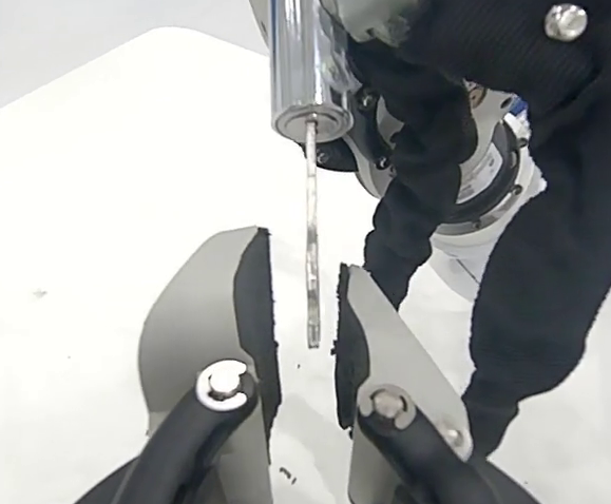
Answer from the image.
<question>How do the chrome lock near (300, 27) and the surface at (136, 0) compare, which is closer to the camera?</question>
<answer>The chrome lock near (300, 27).</answer>
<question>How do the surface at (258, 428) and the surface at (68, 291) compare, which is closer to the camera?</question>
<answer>The surface at (258, 428).</answer>
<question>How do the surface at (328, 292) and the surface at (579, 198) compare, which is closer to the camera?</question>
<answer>The surface at (579, 198).</answer>
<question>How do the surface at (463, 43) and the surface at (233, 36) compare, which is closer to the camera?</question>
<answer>The surface at (463, 43).</answer>
